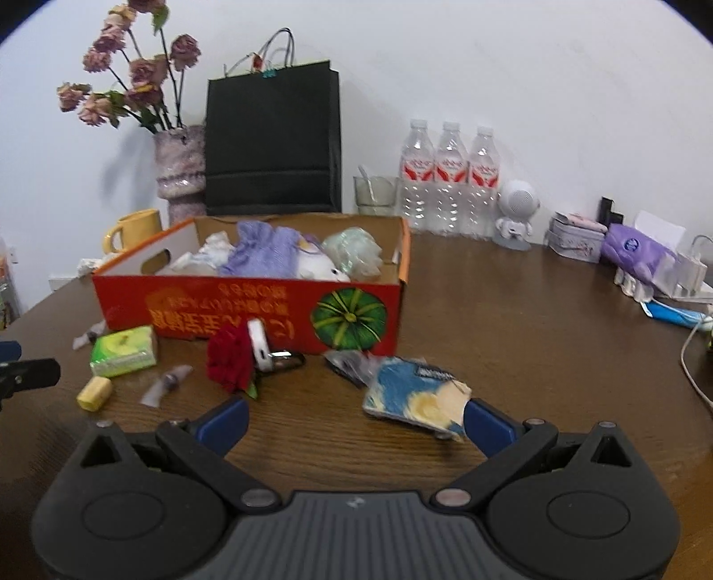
1. Can you tell if the point at [167, 114] is closer to the camera than the point at [193, 310]? Return a boolean.
False
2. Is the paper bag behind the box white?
No, the bag behind the box is black.
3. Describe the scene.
A dark brown table against a white wall holds a red open box with a purple cloth-like item and other things inside. Behind it are a vase of flowers, a black bag, a glass and some clear bottles, while small packets and a red flower lie in front. A black gripper with blue pads is visible at the bottom.
4. If you measured straight from the blue-and-cream pouch at [415, 397] to the point at [389, 225] with a ruler, what would you get?
290 mm.
5. What's the camera's distance to the point at [436, 98]?
524 mm.
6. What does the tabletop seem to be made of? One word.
Wood
7. As seen in the photo, which lies farther from the camera: the blue-and-cream pouch at [415, 397] or the point at [389, 225]?
The point at [389, 225].
